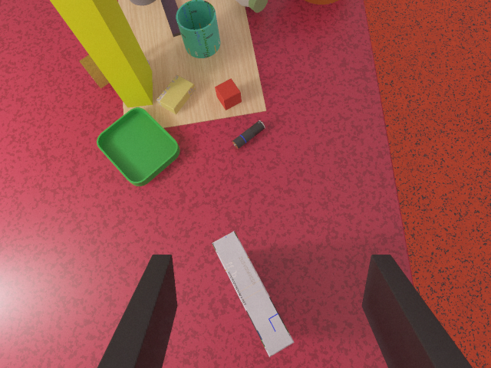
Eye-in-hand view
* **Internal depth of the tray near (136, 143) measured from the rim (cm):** 1.1 centimeters
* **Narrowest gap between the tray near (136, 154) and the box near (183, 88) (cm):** 2.2 centimeters
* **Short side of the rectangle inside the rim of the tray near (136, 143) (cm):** 8.0 centimeters
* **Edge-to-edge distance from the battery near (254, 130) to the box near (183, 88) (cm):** 9.7 centimeters
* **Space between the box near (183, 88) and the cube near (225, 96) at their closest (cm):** 3.6 centimeters
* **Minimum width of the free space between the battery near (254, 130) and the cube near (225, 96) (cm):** 4.3 centimeters
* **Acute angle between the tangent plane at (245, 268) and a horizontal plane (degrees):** 0°
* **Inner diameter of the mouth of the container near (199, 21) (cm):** 5.3 centimeters
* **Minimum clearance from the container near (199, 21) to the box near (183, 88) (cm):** 4.8 centimeters
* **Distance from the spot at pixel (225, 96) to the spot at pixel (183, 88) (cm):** 6.9 centimeters
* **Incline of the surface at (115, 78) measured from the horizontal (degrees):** 90°
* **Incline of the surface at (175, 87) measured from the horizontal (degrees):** 0°
